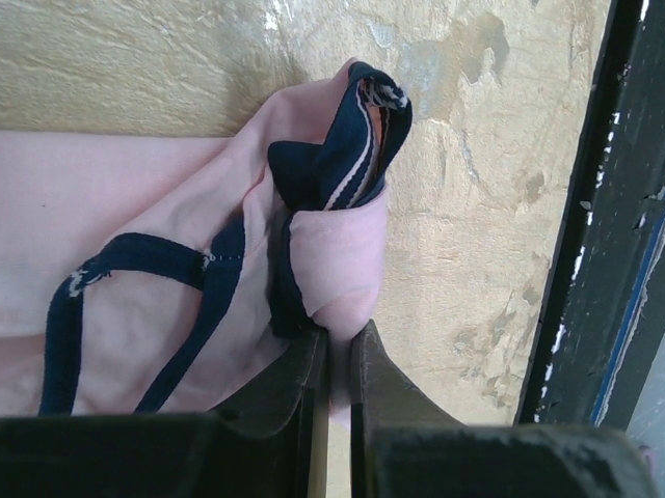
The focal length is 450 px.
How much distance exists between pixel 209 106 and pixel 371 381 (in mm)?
80

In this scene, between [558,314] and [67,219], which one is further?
[558,314]

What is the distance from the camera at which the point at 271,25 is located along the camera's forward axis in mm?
117

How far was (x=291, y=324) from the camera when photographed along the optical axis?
5.14 inches

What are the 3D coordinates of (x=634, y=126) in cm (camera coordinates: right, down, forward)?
(13.8, -5.6, 19.4)

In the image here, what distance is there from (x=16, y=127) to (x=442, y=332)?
16.1 cm

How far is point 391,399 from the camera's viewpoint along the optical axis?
0.261 ft

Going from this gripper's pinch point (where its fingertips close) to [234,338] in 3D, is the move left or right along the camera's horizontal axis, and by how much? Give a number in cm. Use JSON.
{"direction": "left", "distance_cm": 3.2}

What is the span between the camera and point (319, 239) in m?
0.111

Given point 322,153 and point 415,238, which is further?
point 415,238

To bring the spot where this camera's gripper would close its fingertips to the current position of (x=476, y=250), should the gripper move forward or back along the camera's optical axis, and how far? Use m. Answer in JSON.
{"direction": "forward", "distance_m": 0.035}

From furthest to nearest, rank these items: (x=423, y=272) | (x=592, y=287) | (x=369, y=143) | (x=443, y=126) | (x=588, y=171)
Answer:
(x=592, y=287), (x=588, y=171), (x=423, y=272), (x=443, y=126), (x=369, y=143)

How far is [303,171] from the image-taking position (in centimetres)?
11.5

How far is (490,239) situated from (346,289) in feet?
0.307

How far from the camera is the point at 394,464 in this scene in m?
0.031

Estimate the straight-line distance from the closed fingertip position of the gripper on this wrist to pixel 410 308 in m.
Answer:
0.041

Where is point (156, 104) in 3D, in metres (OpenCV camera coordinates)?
(-0.043, -0.035, 0.113)

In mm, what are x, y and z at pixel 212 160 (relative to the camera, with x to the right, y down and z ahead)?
(-31, -23, 118)

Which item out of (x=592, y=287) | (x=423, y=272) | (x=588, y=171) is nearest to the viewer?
(x=423, y=272)

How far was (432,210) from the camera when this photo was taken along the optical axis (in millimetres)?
164

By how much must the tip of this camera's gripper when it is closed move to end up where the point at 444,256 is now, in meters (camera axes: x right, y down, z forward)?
(0.041, -0.022, 0.028)

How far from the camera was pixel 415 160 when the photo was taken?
0.501ft

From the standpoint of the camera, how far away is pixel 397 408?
2.98 inches

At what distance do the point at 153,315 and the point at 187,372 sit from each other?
21 millimetres

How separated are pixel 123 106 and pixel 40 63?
1.7 cm

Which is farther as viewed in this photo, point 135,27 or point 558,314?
point 558,314

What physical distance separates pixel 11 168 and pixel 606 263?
24.9 centimetres
